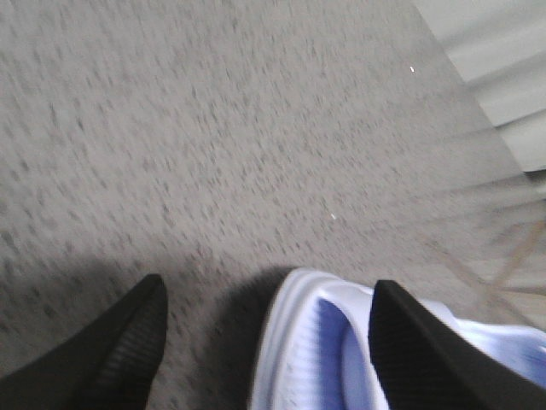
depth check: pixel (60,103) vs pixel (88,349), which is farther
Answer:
Pixel (60,103)
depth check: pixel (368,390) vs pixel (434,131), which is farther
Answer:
Pixel (434,131)
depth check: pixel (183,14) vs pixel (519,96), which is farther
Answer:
Pixel (519,96)
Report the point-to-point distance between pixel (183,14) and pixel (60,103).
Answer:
Roughly 8.3 centimetres
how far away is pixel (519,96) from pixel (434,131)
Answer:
Roughly 26.0 centimetres
